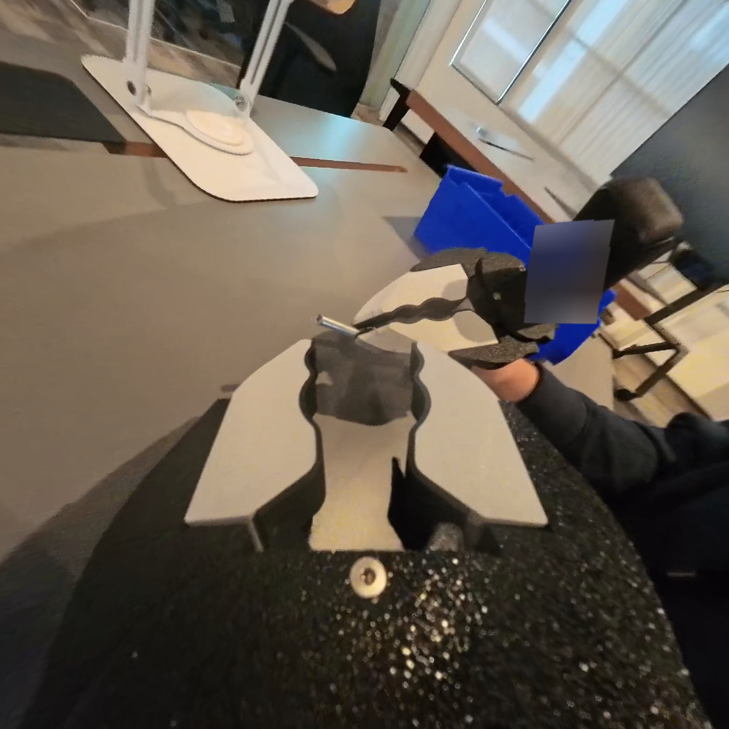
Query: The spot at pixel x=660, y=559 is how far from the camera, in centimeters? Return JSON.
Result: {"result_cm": 25}
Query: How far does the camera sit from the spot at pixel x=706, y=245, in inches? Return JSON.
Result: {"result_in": 76}
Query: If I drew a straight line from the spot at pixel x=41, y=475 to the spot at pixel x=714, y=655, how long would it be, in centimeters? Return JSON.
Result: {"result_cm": 38}
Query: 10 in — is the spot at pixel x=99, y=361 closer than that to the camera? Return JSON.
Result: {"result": true}
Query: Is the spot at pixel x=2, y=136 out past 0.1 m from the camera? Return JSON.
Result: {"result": true}
